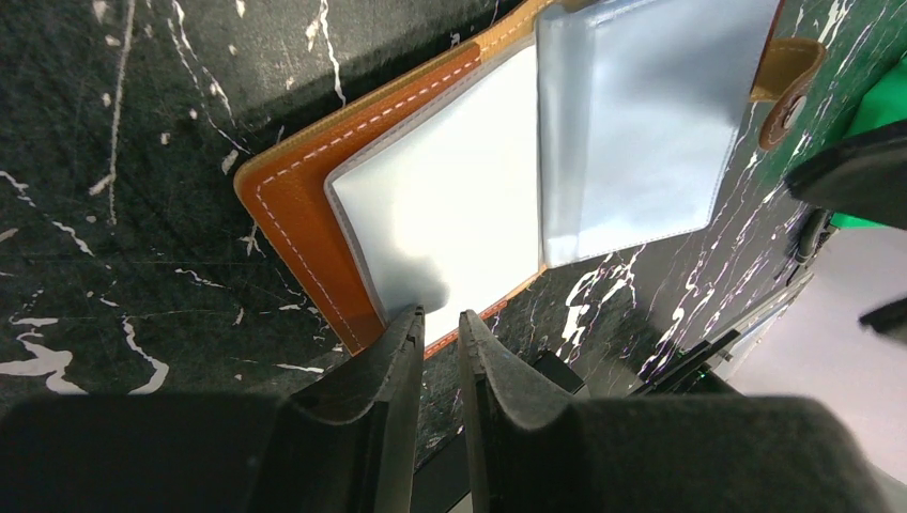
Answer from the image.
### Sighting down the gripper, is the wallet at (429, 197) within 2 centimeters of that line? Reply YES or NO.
NO

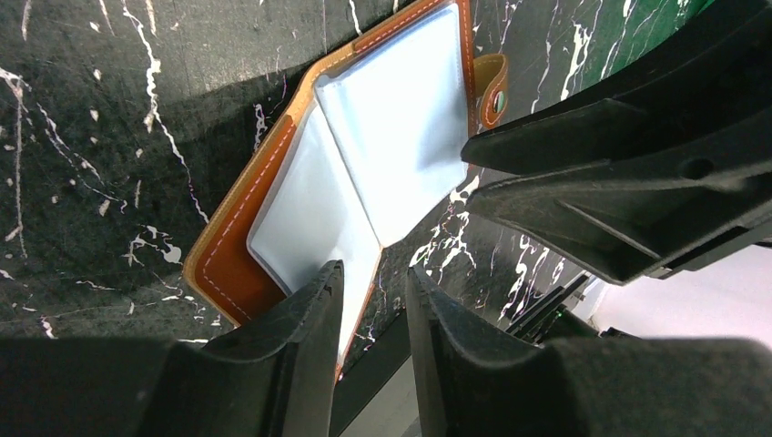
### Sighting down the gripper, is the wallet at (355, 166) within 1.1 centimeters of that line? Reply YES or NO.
NO

